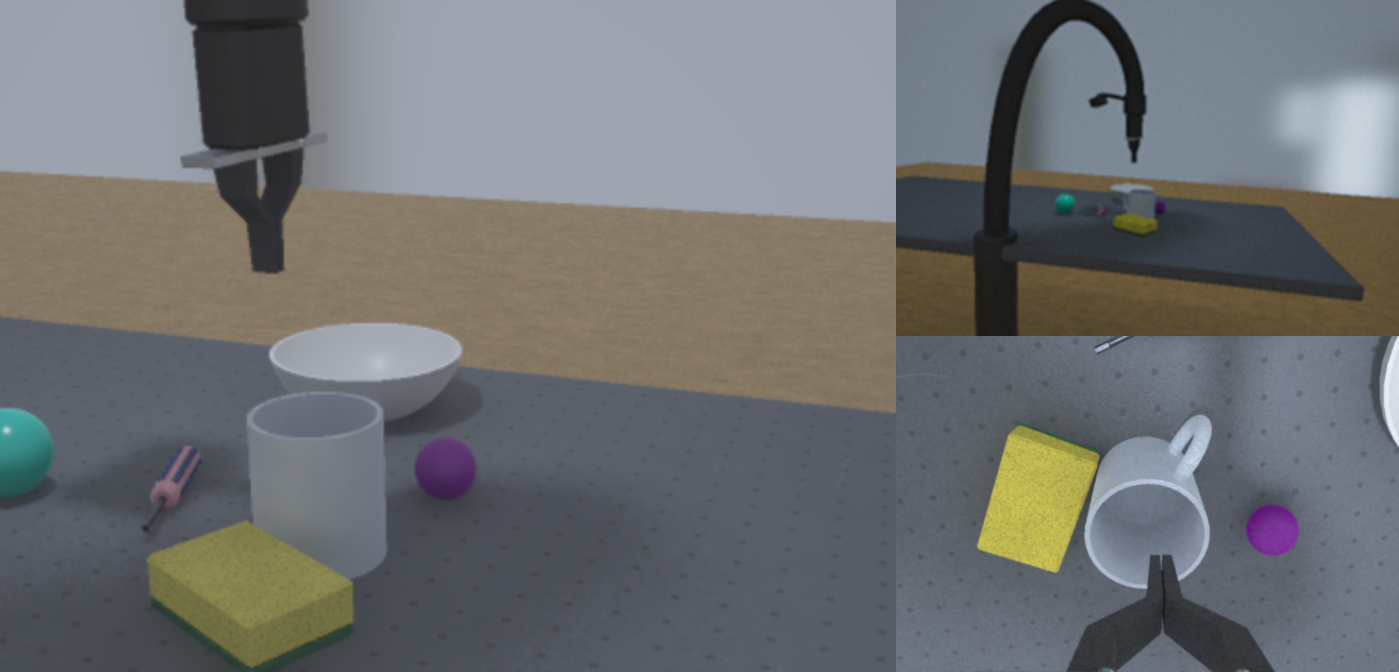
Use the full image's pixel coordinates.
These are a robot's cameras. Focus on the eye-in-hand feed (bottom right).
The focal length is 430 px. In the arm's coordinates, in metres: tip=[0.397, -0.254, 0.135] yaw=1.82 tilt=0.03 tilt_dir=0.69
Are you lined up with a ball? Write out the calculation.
Ball: pixel (1272, 529)
Where the gripper would land: (1149, 449)
Offset right in the image ≈ 0.093 m
Offset up in the image ≈ -0.049 m
Image right, in the arm's axes = (cos(yaw), sin(yaw)) = (cos(1.82), sin(1.82)) = (-0.247, 0.969)
Image up, in the arm's axes = (-sin(yaw), cos(yaw)) = (-0.969, -0.247)
Move = offset right × image right + offset up × image up = 0.093 × (-0.247, 0.969) + (-0.049) × (-0.969, -0.247) = (0.025, 0.102) m
Goal = tip + move = (0.397, -0.254) + (0.025, 0.102) = (0.422, -0.152) m
Length of the move = √(0.025² + 0.102²) = 0.105 m
Lined up (within 0.02 m)? 0.105 ≥ 0.02, so no
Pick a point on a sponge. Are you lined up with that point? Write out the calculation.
Sponge: pixel (1037, 498)
Where the gripper would land: (1149, 449)
Offset right in the image ≈ -0.079 m
Offset up in the image ≈ -0.028 m
Image right, in the arm's axes = (cos(yaw), sin(yaw)) = (cos(1.82), sin(1.82)) = (-0.247, 0.969)
Image up, in the arm's axes = (-sin(yaw), cos(yaw)) = (-0.969, -0.247)
Move = offset right × image right + offset up × image up = -0.079 × (-0.247, 0.969) + (-0.028) × (-0.969, -0.247) = (0.047, -0.070) m
Goal = tip + move = (0.397, -0.254) + (0.047, -0.070) = (0.444, -0.324) m
Length of the move = √(0.047² + (-0.070)²) = 0.084 m
Lined up (within 0.02 m)? 0.084 ≥ 0.02, so no
